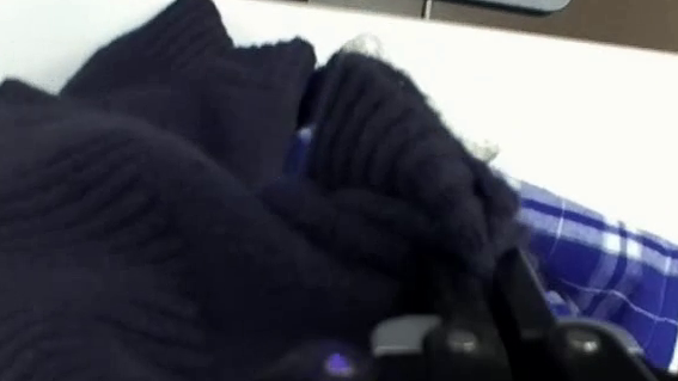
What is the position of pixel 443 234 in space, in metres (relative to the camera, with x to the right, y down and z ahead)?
(0.019, 0.008, 0.159)

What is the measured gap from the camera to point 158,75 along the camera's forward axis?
416 mm

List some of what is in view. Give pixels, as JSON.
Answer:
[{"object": "ribbed garment", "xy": [73, 288]}]

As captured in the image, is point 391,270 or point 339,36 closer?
point 391,270

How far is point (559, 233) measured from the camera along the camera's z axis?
0.42m

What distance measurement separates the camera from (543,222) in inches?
16.34

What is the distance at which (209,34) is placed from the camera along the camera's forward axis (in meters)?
0.45

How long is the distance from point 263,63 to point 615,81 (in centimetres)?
23.6

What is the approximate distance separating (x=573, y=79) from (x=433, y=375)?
452 millimetres

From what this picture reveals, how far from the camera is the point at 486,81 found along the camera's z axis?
0.52m

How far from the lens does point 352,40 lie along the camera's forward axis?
0.49m

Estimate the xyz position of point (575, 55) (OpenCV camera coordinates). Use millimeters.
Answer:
(144, -82, 542)

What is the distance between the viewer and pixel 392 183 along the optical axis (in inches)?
6.61

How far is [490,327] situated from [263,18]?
371mm

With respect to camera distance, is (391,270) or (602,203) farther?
(602,203)

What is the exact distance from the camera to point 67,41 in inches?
17.53

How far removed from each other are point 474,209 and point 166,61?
29.5 centimetres
